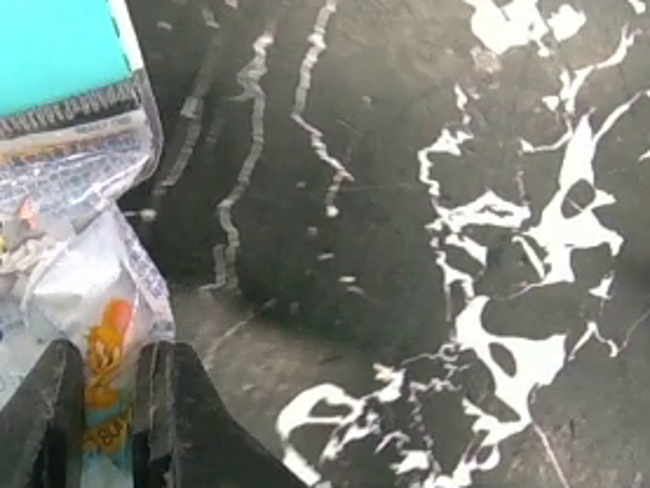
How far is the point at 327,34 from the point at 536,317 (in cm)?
8.6

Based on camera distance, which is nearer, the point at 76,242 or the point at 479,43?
the point at 76,242

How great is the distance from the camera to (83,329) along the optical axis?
13.4 cm

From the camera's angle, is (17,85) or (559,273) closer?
(17,85)

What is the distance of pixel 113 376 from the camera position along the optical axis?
0.135 m

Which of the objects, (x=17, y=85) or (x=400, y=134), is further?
(x=400, y=134)

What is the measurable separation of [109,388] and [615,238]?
5.63 inches

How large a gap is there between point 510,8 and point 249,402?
117mm

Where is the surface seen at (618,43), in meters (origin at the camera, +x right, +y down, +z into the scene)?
(0.067, -0.046, 0.228)

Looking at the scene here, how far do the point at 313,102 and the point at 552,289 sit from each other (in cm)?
7.4

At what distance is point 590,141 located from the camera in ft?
0.758

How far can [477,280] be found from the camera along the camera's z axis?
0.778ft

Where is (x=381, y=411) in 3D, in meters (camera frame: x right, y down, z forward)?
(0.014, 0.043, 0.243)

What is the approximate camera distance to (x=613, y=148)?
231 millimetres

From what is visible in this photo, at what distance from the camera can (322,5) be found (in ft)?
0.752

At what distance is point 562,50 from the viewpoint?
22.8 cm

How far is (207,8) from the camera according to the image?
23.1cm

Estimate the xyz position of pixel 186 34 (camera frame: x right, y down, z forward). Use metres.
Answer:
(-0.035, -0.053, 0.232)

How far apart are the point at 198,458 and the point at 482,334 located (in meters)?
0.156

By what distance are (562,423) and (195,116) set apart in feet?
0.392

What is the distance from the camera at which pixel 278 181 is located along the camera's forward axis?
0.774ft
